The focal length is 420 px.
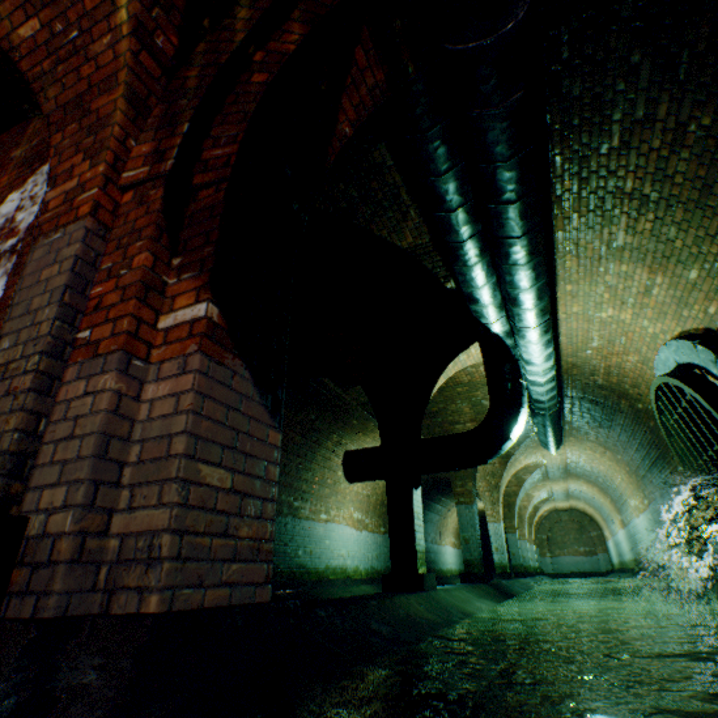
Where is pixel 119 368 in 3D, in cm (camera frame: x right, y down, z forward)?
(-102, 4, 184)

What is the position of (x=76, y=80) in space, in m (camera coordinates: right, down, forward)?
(-1.81, -1.78, 2.83)

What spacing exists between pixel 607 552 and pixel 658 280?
30.4m

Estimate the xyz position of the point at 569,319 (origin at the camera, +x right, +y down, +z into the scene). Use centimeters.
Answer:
(389, -71, 757)

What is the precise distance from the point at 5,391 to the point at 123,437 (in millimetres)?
667

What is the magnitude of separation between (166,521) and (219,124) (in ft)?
7.58

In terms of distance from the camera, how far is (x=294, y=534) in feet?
38.6

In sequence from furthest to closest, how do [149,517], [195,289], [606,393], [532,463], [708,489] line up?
[532,463], [606,393], [708,489], [195,289], [149,517]

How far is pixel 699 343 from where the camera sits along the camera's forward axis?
539 centimetres

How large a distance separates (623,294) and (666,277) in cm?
88

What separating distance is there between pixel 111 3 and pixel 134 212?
144 cm

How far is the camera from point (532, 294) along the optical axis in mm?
5371

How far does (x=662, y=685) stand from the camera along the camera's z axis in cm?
246

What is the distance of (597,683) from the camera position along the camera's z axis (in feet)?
8.52

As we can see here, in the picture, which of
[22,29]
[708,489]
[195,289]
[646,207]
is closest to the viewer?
[195,289]

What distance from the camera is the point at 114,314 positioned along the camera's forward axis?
79.6 inches

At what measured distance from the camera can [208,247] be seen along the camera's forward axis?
2.21 m

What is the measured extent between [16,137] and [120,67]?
2.61 meters

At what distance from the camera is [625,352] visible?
7704mm

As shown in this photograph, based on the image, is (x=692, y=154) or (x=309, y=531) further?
(x=309, y=531)

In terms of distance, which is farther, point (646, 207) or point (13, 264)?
point (646, 207)

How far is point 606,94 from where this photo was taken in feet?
12.9

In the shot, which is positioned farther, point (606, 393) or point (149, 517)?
point (606, 393)
